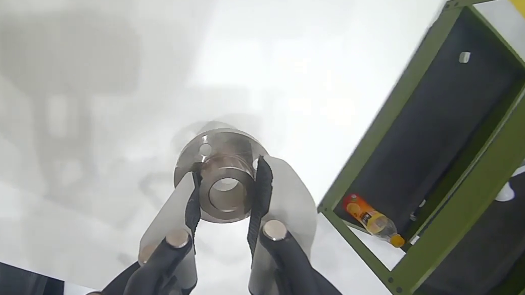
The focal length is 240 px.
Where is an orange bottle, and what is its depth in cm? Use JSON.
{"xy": [373, 217], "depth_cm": 66.1}
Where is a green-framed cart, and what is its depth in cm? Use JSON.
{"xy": [444, 164], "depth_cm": 74.3}
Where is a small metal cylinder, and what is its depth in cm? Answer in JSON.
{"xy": [218, 207], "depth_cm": 11.9}
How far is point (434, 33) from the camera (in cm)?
58.3
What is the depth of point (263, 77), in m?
0.135
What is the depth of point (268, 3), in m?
0.122
